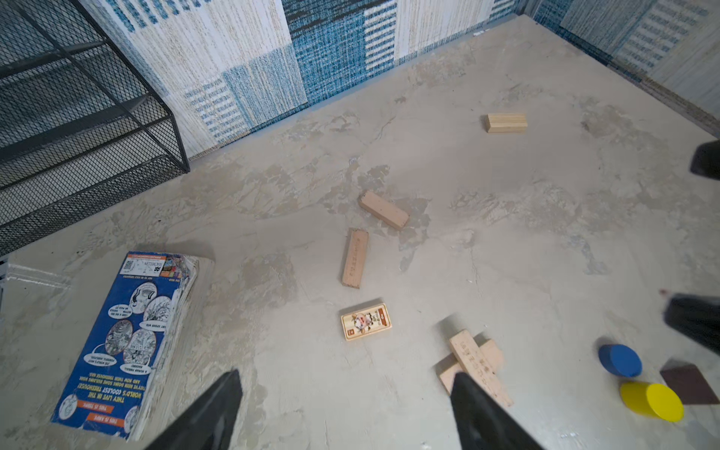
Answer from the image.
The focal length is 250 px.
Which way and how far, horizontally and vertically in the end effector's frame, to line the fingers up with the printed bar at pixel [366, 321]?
right: 2.8 centimetres, then down: 16.4 centimetres
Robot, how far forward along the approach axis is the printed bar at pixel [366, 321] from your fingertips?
16.6 centimetres
